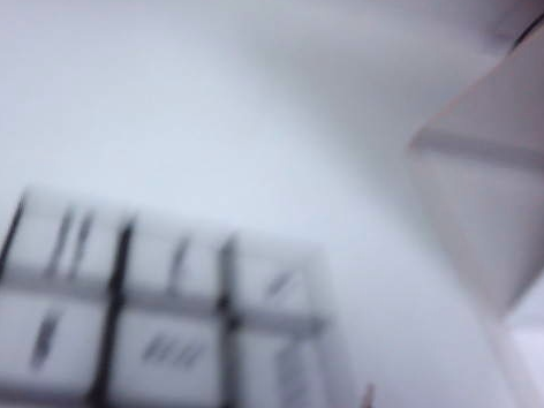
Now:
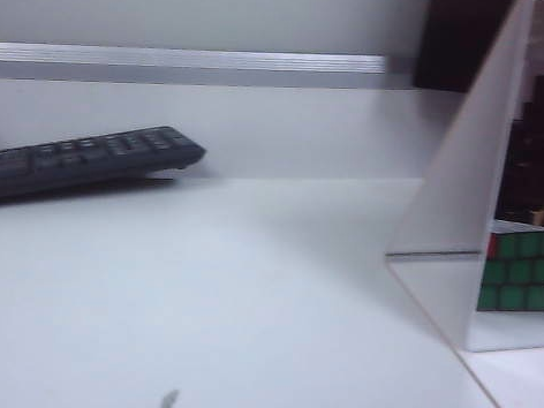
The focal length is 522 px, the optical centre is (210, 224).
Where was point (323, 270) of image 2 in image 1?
[319, 143]
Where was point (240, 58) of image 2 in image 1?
out of view
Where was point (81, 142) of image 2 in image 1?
out of view
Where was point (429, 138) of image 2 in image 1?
out of view
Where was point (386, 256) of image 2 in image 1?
[414, 140]
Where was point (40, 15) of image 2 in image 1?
out of view
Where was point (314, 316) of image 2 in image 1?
[288, 216]
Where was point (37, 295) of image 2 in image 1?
out of view
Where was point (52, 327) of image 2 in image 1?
out of view
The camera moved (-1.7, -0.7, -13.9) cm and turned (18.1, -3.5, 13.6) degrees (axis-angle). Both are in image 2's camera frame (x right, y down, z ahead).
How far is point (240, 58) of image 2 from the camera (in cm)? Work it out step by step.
Match in image 1: out of view, so can't triangulate
Depth by eye ≈ 57.8 cm
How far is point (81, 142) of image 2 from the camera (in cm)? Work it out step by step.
Match in image 1: out of view, so can't triangulate
Depth by eye ≈ 54.4 cm
